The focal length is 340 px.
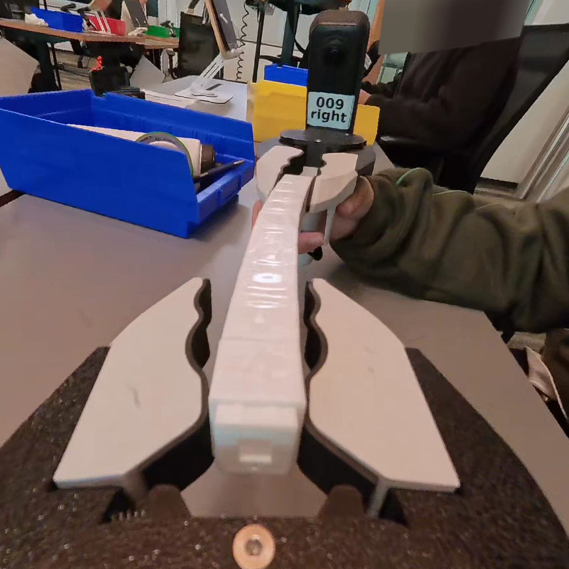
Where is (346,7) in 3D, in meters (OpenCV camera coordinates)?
(0.399, -1.881, 2.586)

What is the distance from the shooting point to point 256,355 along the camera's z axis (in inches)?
2.97

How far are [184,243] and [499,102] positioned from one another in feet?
3.409

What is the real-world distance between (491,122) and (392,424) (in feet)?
4.067

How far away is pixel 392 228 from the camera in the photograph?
0.385 meters

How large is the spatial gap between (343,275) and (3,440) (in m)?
0.346

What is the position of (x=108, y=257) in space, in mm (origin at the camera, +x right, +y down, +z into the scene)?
(-191, -27, 357)

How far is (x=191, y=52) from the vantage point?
3.890 metres

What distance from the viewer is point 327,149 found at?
0.982ft

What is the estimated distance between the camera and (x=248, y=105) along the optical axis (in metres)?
0.892

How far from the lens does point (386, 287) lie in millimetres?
413

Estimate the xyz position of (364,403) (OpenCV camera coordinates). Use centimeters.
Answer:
(1.7, 2.7, 7.6)

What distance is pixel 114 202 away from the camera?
411 mm

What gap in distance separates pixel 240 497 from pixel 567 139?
4.348m

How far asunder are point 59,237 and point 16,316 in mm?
140

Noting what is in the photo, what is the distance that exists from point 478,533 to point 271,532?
33 millimetres

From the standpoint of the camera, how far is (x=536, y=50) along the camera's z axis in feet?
3.603

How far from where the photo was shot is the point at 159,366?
8.2cm
